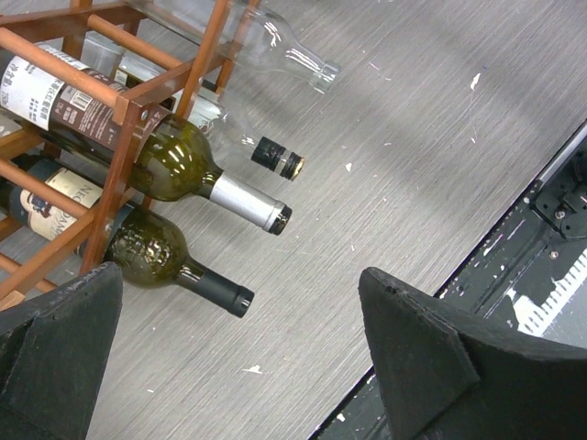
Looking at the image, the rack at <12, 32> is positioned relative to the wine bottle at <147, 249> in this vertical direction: up.
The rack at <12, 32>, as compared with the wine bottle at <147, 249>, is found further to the left in the image.
